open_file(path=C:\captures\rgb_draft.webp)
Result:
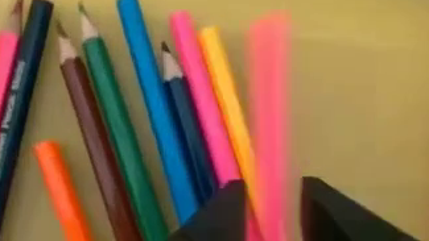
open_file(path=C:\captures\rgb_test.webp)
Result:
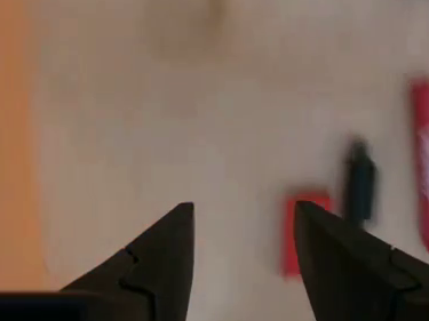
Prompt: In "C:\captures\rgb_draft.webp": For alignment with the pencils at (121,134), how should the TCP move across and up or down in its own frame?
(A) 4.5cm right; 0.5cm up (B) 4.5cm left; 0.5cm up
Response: (B)

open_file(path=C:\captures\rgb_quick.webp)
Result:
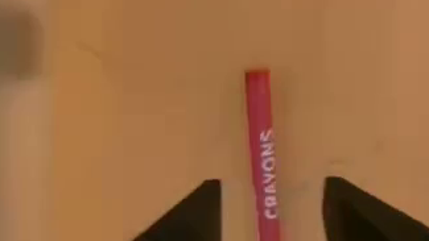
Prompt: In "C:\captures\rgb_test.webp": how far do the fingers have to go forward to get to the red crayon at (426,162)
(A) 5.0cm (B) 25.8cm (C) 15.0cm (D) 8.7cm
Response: (A)

